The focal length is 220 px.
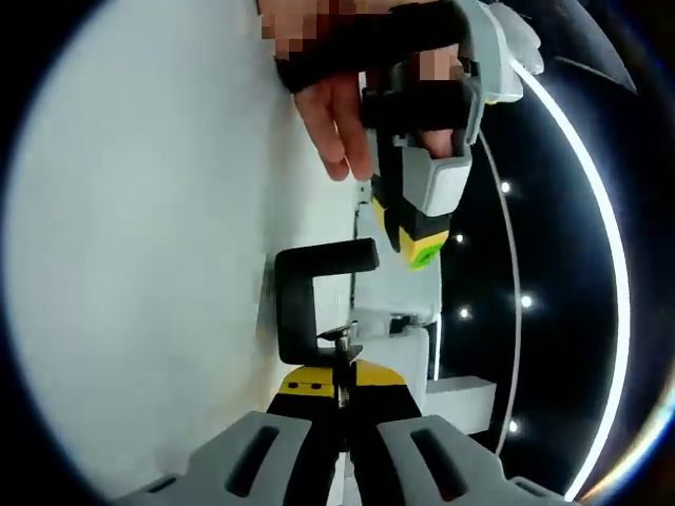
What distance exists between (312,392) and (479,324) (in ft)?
13.859

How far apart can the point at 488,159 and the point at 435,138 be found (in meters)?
4.029

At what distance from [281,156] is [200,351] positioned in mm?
119

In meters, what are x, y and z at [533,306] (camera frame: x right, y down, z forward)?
(2.384, 0.678, 2.063)

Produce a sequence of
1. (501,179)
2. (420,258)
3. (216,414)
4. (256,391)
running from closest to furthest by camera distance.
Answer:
(216,414), (256,391), (420,258), (501,179)

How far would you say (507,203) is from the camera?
2662 millimetres

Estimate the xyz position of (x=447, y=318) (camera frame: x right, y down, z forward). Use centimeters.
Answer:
(209.0, 136.5, 418.0)

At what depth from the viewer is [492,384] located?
2219 millimetres

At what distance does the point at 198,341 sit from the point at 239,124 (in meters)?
0.090

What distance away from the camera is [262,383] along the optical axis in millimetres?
106

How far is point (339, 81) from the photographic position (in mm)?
90

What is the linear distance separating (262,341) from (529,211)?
10.800 feet

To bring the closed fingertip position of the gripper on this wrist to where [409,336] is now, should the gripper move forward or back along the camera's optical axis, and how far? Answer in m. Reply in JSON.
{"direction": "forward", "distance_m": 0.503}

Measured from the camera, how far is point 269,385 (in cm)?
11.6

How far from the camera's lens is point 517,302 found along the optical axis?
221.9 cm

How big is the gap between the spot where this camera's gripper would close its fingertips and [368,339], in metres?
0.576

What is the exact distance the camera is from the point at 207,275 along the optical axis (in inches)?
2.72

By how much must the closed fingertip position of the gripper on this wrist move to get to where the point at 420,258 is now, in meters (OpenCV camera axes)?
(0.035, -0.052, 0.010)

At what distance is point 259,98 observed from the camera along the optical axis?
0.294 ft

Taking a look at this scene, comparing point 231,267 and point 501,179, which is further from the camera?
point 501,179

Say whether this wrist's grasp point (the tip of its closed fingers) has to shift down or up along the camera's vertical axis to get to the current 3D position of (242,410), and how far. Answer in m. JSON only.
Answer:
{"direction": "down", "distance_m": 0.023}

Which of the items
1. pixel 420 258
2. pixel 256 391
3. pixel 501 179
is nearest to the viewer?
pixel 256 391

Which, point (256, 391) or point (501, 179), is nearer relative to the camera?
point (256, 391)

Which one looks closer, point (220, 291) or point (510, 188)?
point (220, 291)

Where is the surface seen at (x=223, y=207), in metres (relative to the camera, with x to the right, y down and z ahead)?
(-0.049, -0.018, 0.077)

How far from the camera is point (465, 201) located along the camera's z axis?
3906 millimetres

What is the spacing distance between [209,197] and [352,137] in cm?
8.2
